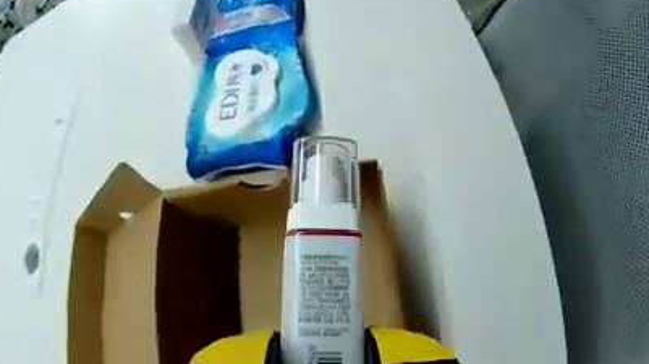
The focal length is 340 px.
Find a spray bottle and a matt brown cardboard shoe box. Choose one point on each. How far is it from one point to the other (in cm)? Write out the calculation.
Spray bottle: at (321, 313), depth: about 10.4 cm
Matt brown cardboard shoe box: at (143, 313), depth: about 20.1 cm
Gap in the image plane: about 13.5 cm
Depth gap = 20.1 - 10.4 = 9.7 cm
Distance = sqrt(gap in the image plane^2 + depth gap^2) = sqrt(13.5^2 + 9.7^2) = 16.6 cm
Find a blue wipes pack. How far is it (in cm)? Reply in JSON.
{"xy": [248, 102], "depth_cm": 31.0}
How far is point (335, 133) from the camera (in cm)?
32.5
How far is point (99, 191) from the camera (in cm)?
23.0
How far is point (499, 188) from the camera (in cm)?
27.8
